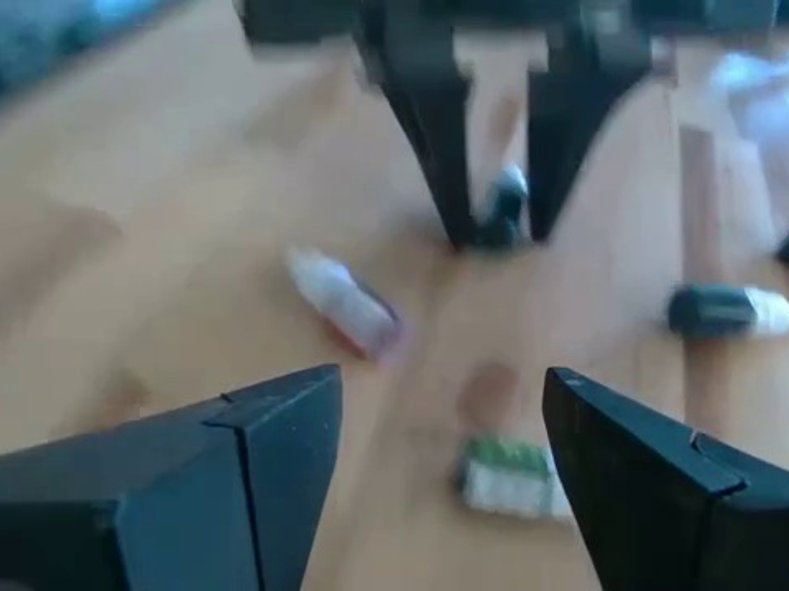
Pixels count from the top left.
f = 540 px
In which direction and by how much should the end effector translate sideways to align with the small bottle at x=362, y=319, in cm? left by 2.2
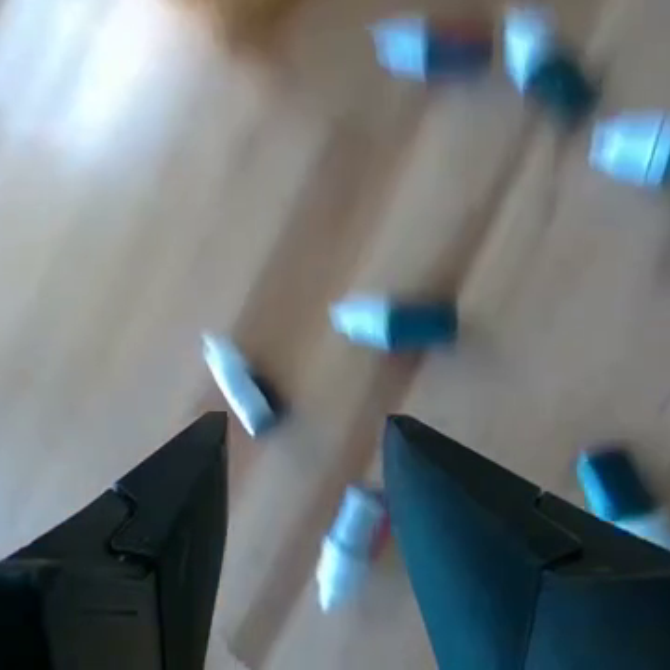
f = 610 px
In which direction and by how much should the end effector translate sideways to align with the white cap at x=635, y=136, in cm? right by 12.0
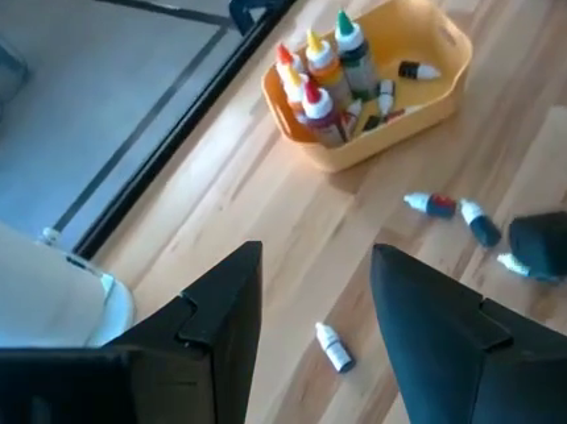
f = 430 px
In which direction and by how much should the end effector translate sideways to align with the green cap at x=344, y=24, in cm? right by 5.0
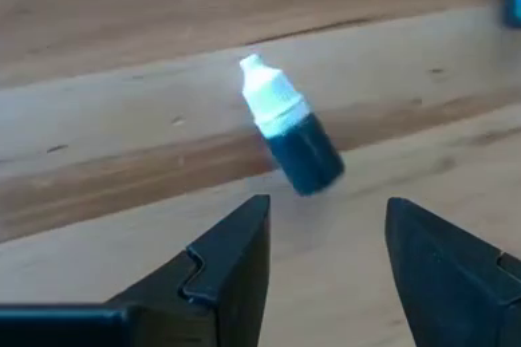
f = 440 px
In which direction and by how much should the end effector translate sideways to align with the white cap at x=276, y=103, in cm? left by 1.7
